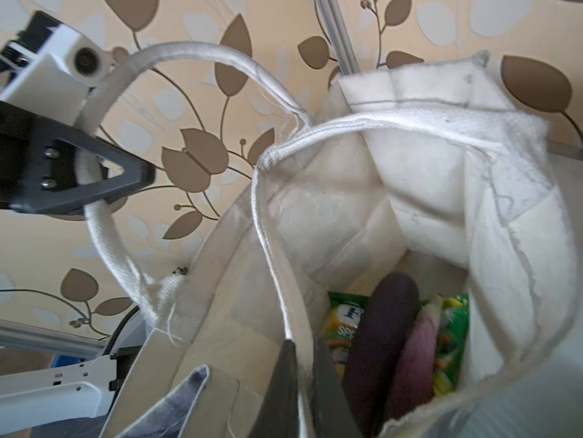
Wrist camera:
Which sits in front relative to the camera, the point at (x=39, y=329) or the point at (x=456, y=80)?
The point at (x=456, y=80).

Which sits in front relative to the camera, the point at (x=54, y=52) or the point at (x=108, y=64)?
The point at (x=54, y=52).

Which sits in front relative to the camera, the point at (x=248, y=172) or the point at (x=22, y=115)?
The point at (x=22, y=115).

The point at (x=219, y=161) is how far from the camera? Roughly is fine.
Approximately 65 centimetres.

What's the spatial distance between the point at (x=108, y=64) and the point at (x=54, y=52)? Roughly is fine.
Approximately 4 centimetres.

